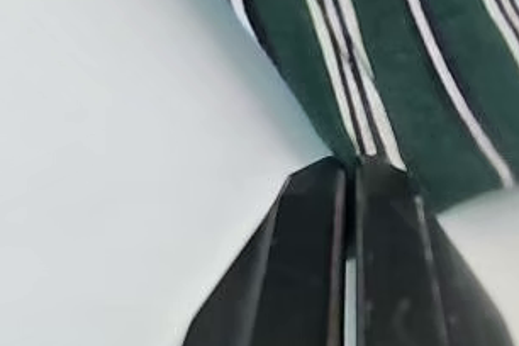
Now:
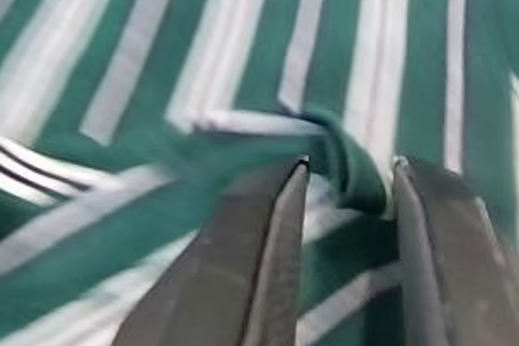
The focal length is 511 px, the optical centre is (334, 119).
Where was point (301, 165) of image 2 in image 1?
on the gripper
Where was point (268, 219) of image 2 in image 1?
on the gripper
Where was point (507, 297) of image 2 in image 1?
on the gripper
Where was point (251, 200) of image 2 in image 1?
on the gripper
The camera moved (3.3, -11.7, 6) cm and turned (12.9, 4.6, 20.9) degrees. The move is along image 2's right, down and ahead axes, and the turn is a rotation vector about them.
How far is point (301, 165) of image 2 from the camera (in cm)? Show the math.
In image 1: it moves with the camera, so can't triangulate
Estimated depth ≈ 8.6 cm
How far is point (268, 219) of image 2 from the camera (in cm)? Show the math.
In image 1: it moves with the camera, so can't triangulate
Estimated depth ≈ 7.2 cm
